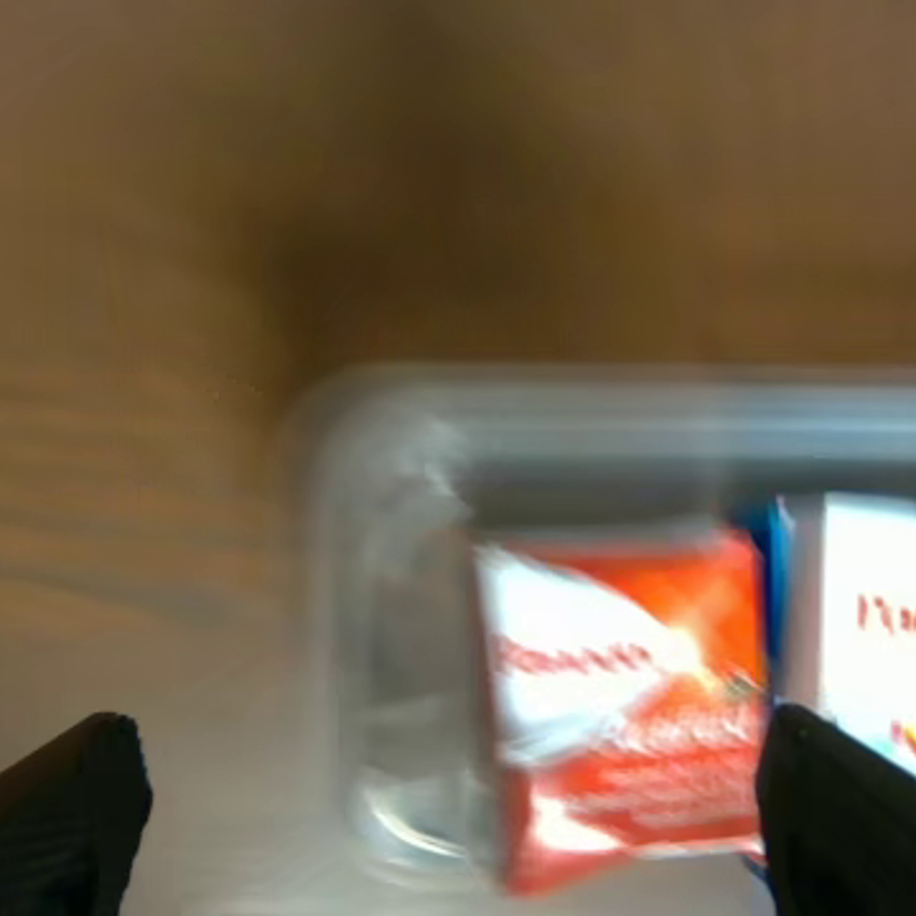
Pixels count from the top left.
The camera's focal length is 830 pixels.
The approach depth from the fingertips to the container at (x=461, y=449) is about 6 inches.
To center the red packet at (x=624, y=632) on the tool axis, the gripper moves 2 inches right and 2 inches down.
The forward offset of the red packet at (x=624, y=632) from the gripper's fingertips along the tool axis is 4 inches.
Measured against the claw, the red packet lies right.
